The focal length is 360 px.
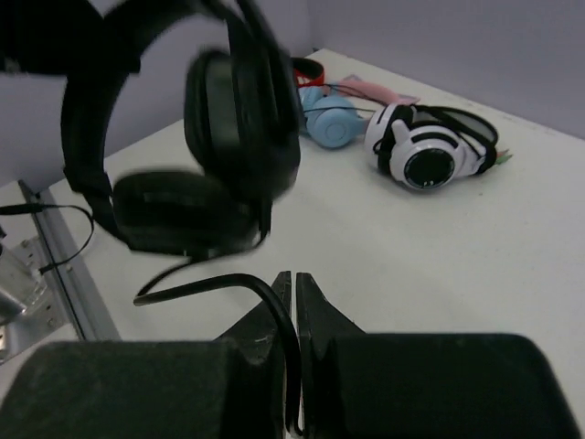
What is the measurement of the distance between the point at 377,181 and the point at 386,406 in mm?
539

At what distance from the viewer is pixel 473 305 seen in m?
0.399

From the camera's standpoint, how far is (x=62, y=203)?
623mm

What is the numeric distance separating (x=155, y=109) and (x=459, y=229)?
2.109 feet

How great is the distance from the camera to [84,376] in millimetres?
32

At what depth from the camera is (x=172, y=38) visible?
0.711 meters

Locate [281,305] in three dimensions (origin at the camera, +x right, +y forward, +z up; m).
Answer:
(-0.005, 0.106, -0.024)

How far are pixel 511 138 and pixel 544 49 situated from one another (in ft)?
0.436

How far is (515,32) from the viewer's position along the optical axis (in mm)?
551

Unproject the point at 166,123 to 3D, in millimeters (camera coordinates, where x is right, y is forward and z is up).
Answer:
(-289, 793, 219)

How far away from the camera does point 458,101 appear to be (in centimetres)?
67.0

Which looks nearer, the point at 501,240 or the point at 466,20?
the point at 501,240

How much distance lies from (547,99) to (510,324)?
397 millimetres

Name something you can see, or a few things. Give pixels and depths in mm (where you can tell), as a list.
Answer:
- headphones (242,100): 185 mm
- cable (210,282)

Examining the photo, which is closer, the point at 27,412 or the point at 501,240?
the point at 27,412

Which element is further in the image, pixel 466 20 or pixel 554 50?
pixel 466 20

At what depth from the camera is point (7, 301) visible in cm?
44.5

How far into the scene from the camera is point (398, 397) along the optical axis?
0.101 feet
